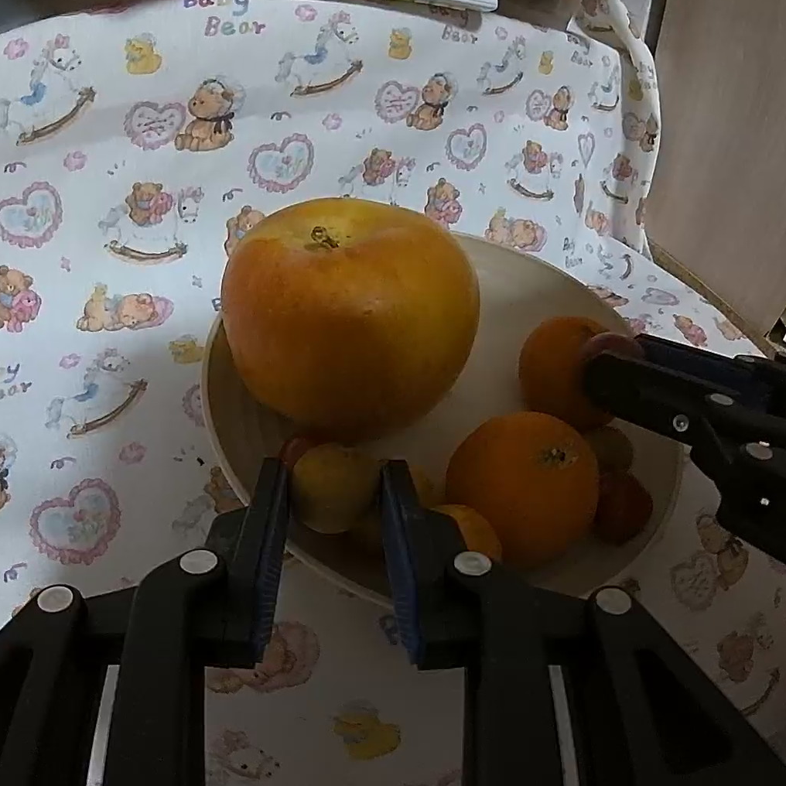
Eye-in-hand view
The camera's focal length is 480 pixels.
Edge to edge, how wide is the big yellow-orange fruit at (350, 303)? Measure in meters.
Maybe 0.079 m.

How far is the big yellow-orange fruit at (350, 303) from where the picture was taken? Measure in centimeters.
12.4 cm.

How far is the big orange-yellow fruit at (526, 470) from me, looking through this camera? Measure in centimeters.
The depth is 12.4 cm.

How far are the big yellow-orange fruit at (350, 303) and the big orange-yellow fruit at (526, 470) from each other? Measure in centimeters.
Close to 6.8 cm.

